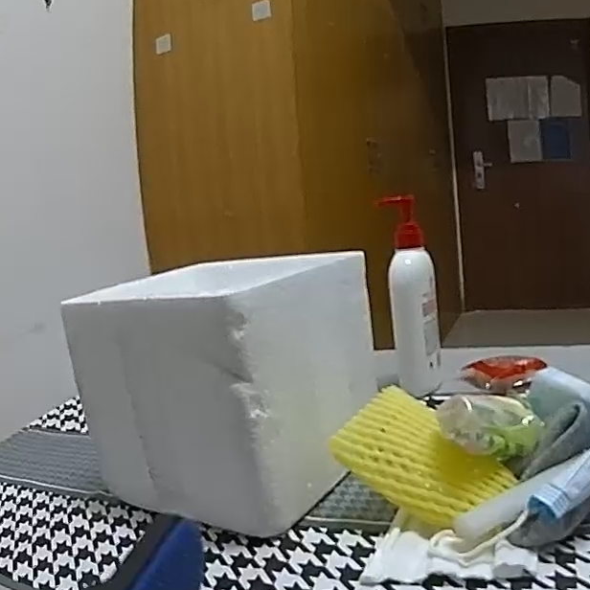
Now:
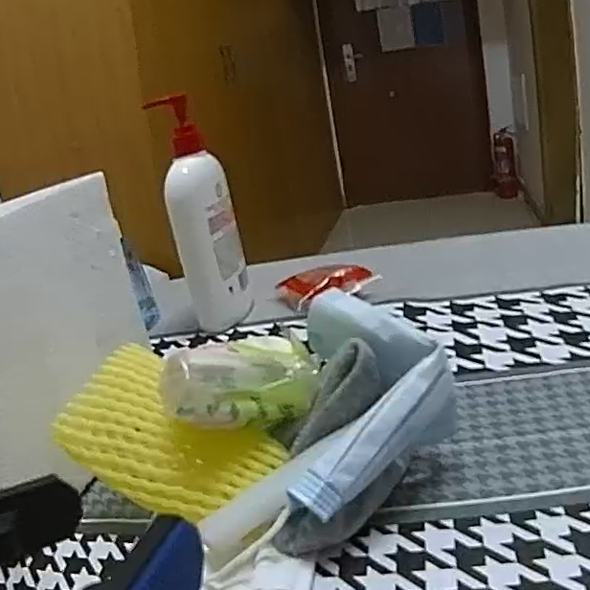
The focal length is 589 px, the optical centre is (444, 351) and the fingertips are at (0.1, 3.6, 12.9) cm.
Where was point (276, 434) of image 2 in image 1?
[508, 465]
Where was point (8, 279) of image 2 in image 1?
[303, 320]
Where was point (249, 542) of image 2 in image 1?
[491, 535]
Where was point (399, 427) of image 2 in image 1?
out of view
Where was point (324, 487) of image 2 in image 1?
[560, 495]
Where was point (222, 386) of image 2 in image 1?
[487, 422]
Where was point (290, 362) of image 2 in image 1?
[524, 414]
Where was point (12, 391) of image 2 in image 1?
[291, 406]
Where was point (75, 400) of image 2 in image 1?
[351, 421]
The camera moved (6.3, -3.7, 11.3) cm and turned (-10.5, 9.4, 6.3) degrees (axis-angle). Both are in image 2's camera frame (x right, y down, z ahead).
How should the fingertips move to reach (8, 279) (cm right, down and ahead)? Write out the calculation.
In image 1: (303, 320)
Lens distortion: too large to triangulate
Depth ≈ 23.6 cm
Right of the camera ≈ -22.1 cm
Down from the camera ≈ -3.7 cm
Offset = (right, down, depth) - fingertips = (-22.1, -3.7, 23.6) - (0.1, 3.6, 12.9) = (-22.2, -7.3, 10.7) cm
Between the fingers? no
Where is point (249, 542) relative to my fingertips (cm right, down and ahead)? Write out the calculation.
In image 1: (491, 535)
Lens distortion: too large to triangulate
Depth ≈ 22.5 cm
Right of the camera ≈ -8.1 cm
Down from the camera ≈ 7.9 cm
Offset = (right, down, depth) - fingertips = (-8.1, 7.9, 22.5) - (0.1, 3.6, 12.9) = (-8.2, 4.3, 9.6) cm
Between the fingers? no
